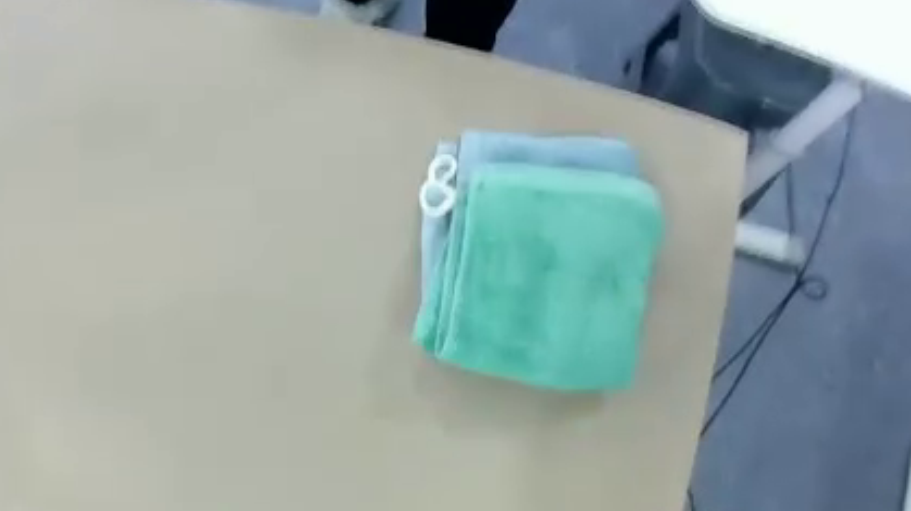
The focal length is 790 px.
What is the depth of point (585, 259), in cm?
60.0
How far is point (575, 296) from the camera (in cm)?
60.4
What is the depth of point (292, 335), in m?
0.65
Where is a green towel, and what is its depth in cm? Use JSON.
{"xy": [540, 290], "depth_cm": 60.0}
